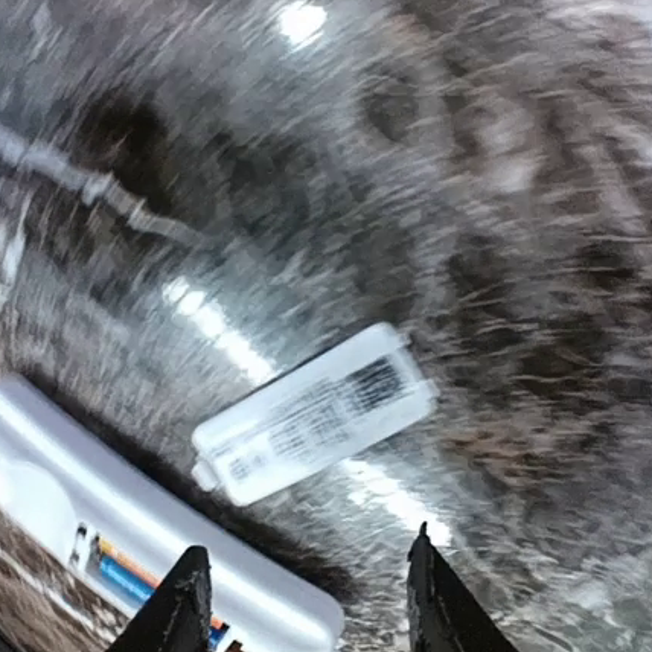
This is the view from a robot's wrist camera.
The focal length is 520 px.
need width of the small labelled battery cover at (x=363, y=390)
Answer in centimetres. For the small labelled battery cover at (x=363, y=390), the width is 2.5 cm.
